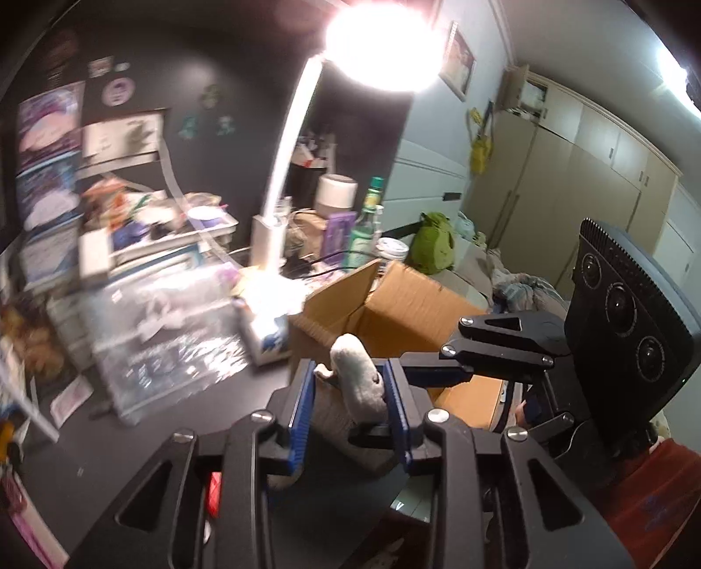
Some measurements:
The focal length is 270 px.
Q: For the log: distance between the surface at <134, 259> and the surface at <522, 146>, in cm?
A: 288.5
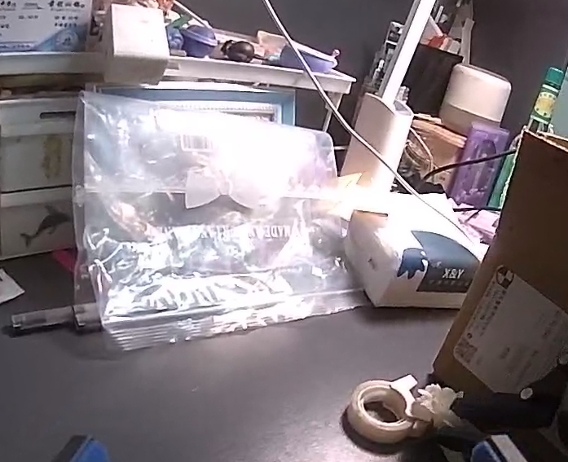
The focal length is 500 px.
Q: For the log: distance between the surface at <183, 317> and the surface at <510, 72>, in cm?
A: 62.3
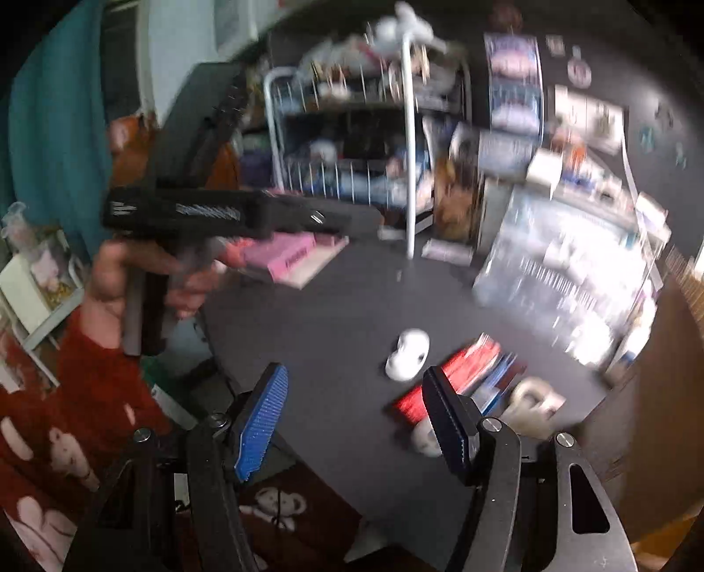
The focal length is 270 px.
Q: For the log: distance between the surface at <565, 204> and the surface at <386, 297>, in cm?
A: 29.2
